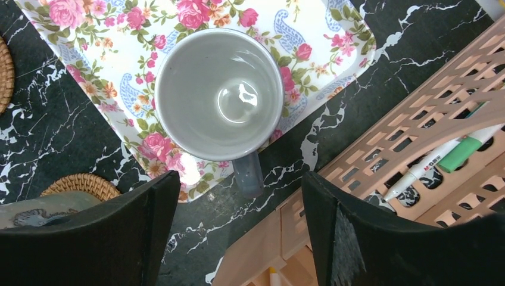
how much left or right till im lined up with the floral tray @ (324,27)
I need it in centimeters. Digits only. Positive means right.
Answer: 6.8
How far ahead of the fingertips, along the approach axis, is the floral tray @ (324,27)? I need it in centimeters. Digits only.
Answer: 12.5
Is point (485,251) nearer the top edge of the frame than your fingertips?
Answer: no
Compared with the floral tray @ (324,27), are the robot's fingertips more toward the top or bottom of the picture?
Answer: bottom
